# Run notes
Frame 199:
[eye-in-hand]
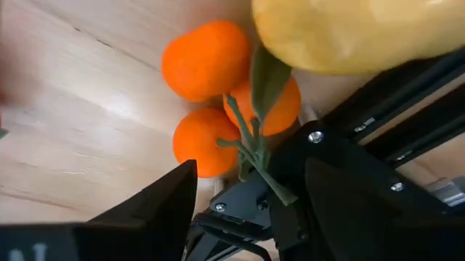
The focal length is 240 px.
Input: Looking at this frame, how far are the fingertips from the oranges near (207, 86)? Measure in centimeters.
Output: About 4.4 cm.
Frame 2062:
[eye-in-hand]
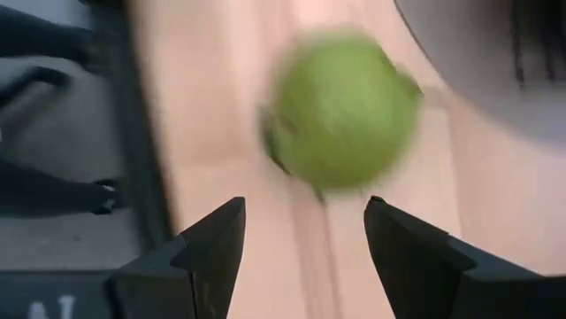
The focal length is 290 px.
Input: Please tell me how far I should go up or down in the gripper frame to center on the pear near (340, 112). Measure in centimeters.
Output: Up by 3.4 cm.
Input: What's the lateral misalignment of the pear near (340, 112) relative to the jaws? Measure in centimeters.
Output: Right by 1.1 cm.
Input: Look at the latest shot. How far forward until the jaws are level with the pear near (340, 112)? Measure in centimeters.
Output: About 1.5 cm.
